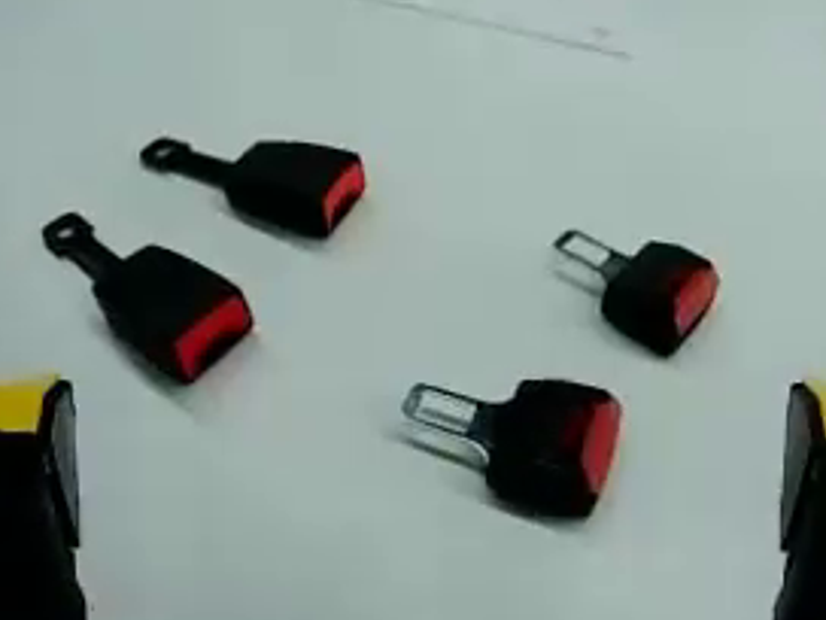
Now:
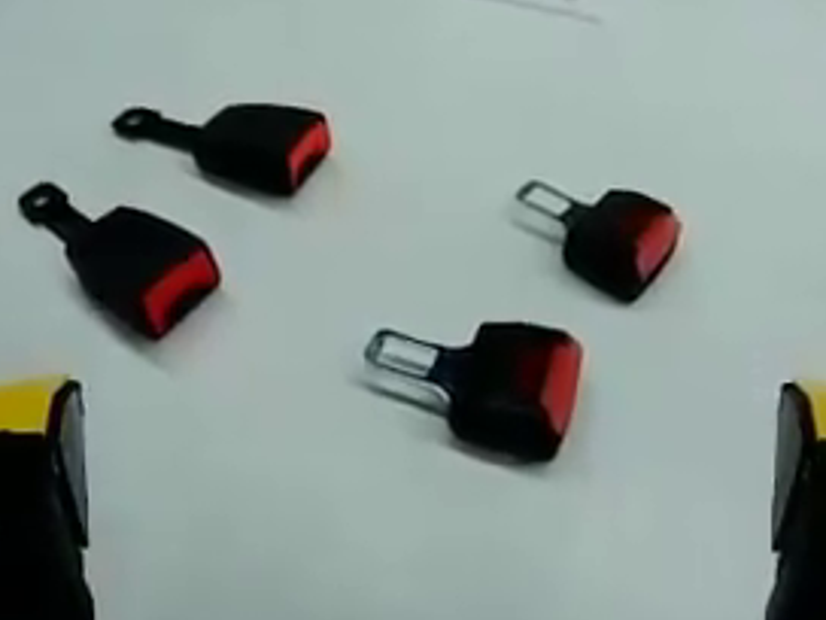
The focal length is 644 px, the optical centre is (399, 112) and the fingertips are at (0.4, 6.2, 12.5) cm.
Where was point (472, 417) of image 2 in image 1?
[511, 475]
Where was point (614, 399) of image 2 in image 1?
[650, 454]
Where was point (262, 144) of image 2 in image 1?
[296, 184]
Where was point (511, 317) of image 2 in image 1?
[551, 374]
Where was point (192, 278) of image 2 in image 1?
[225, 323]
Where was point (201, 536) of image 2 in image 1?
[231, 585]
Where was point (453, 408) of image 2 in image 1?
[492, 465]
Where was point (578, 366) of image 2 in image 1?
[617, 424]
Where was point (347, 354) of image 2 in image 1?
[384, 407]
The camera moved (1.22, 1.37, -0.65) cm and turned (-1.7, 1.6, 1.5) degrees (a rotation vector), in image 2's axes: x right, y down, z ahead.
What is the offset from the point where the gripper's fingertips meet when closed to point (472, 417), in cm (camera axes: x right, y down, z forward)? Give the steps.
Same point in image 1: (511, 475)
Lens distortion: too large to triangulate
Depth ≈ 23.4 cm
Right of the camera ≈ 2.9 cm
Down from the camera ≈ 12.2 cm
Offset = (right, down, depth) - fingertips = (2.9, 12.2, 23.4) - (0.4, 6.2, 12.5) = (2.5, 6.0, 10.9) cm
Between the fingers? no
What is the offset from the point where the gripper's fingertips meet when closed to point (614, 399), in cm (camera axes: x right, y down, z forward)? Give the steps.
Same point in image 1: (650, 454)
Lens distortion: too large to triangulate
Depth ≈ 25.2 cm
Right of the camera ≈ 9.5 cm
Down from the camera ≈ 12.7 cm
Offset = (right, down, depth) - fingertips = (9.5, 12.7, 25.2) - (0.4, 6.2, 12.5) = (9.1, 6.5, 12.7) cm
Between the fingers? no
